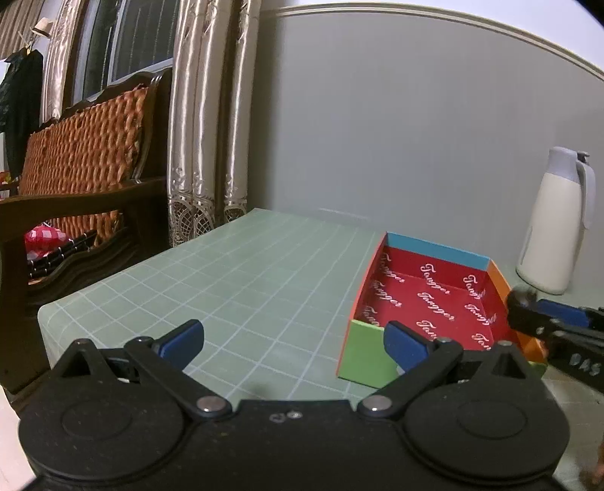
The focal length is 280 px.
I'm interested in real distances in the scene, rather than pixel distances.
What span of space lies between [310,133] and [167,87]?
409mm

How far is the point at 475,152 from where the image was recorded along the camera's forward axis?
48.0cm

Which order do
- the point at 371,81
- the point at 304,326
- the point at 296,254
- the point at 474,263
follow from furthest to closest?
the point at 371,81
the point at 296,254
the point at 474,263
the point at 304,326

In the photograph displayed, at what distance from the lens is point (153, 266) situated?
1.144 ft

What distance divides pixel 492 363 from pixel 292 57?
72.4 cm

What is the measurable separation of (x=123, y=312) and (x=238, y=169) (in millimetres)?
460

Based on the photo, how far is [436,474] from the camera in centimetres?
3.6

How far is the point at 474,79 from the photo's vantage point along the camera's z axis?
423 mm

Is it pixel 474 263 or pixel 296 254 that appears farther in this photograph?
pixel 296 254

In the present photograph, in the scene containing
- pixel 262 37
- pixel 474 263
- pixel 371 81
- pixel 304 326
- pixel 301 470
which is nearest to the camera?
pixel 301 470

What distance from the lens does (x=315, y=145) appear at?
2.041 feet

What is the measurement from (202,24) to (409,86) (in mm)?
503

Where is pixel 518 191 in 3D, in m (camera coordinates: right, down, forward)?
(0.488, -0.143, 0.459)

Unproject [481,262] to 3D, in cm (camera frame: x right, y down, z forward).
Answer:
(26.2, 0.9, 33.5)

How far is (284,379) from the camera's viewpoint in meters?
0.203

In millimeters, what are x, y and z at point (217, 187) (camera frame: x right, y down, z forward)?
(-184, -162, 626)

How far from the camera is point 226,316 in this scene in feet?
0.893

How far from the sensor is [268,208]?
0.723 metres

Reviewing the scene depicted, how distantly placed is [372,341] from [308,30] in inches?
27.68

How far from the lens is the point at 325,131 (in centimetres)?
60.0

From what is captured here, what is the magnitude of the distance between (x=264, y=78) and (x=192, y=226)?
41.6 cm

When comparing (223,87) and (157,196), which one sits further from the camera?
(157,196)

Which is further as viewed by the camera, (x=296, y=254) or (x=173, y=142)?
(x=173, y=142)
